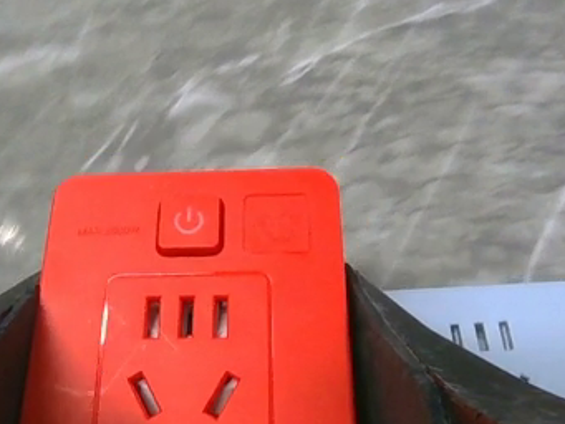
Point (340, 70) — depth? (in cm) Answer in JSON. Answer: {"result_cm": 26.8}
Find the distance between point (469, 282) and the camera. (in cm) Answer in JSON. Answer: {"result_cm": 21.8}
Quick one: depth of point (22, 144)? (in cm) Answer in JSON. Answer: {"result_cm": 25.1}
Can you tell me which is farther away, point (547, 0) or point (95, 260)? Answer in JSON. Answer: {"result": "point (547, 0)"}
